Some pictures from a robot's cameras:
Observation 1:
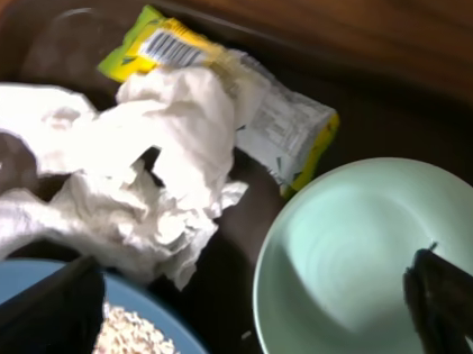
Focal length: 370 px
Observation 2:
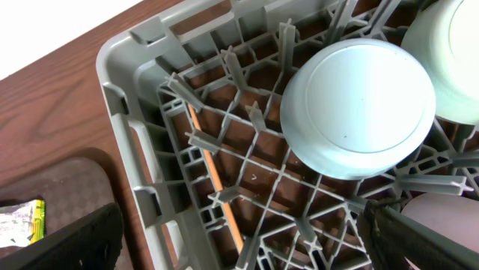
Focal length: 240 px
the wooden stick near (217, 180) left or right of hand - left
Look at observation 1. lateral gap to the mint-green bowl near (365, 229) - right: 6.5 centimeters
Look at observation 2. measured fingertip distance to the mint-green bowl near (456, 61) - 19.6 centimeters
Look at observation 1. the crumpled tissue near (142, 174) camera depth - 19.6 centimeters
